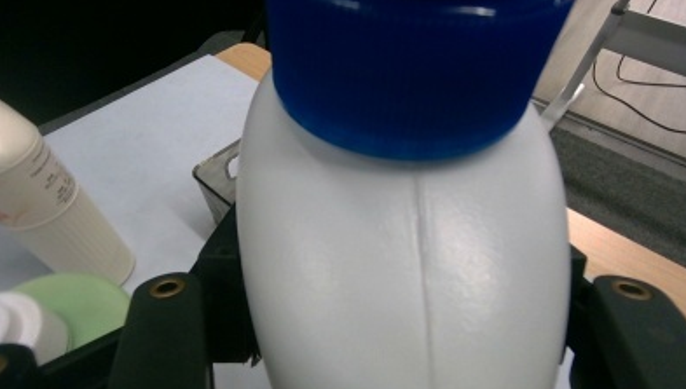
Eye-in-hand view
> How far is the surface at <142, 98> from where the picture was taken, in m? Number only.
0.524
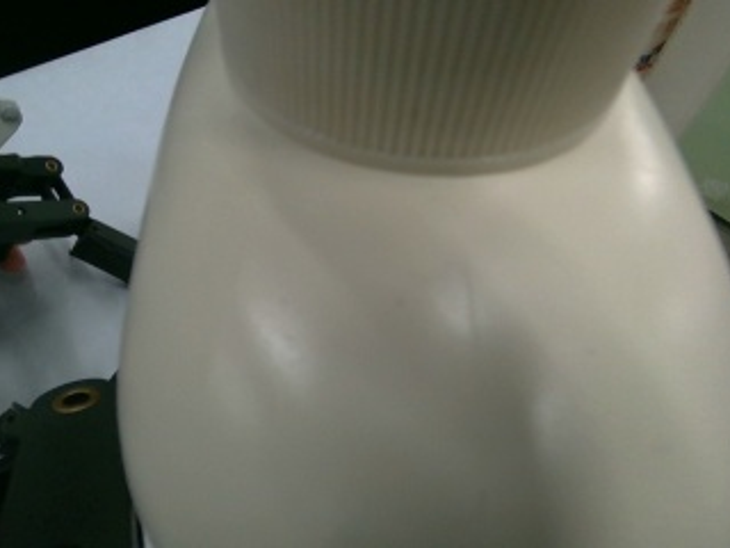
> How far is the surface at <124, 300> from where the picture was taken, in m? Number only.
0.238
